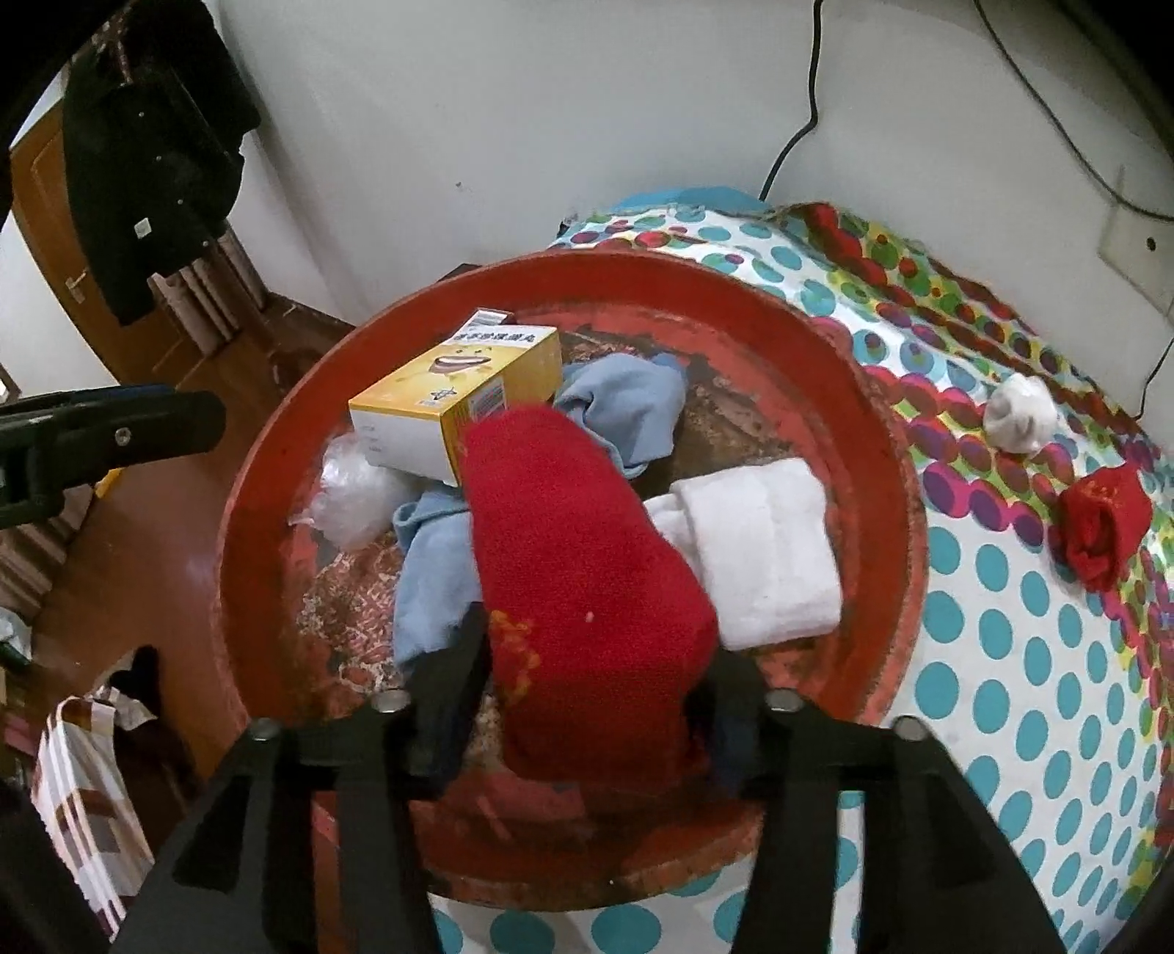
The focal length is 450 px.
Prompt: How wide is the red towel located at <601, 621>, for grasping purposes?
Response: Looks like 0.045 m.

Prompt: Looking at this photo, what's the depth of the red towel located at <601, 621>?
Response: 0.088 m or so.

